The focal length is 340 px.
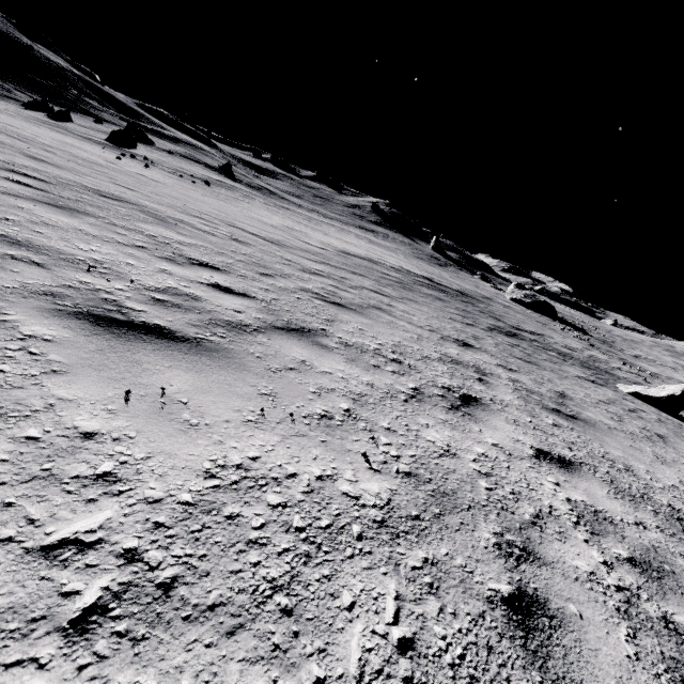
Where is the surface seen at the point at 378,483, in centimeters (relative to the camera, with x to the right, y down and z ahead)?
(21, 80, 192)

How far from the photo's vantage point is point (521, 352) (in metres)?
10.5

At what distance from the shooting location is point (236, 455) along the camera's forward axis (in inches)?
66.6

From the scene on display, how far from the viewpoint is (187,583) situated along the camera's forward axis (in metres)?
1.07

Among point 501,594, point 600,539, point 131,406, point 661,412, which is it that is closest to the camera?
point 501,594

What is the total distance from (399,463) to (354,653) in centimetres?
120

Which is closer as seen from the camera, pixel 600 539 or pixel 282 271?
pixel 600 539

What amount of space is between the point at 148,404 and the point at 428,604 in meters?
1.59

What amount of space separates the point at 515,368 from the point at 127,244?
7635 mm

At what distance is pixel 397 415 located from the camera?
9.52 ft

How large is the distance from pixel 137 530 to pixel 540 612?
170 centimetres

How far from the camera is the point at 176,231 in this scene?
6.75 metres

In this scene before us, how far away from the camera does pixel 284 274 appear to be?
7.09 metres

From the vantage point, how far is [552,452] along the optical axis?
3541 mm

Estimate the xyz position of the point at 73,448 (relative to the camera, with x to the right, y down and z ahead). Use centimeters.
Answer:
(-108, 43, 137)

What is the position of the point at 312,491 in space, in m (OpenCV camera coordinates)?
(-0.14, 0.73, 1.67)

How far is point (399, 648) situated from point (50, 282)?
10.6 ft

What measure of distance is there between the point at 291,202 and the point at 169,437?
5210 centimetres

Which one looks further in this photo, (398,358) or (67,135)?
(67,135)

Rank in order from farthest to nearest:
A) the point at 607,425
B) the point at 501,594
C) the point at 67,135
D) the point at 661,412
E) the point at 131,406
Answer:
the point at 67,135 → the point at 661,412 → the point at 607,425 → the point at 131,406 → the point at 501,594

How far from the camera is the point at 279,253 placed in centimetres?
952

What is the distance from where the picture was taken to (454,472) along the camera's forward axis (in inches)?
93.1
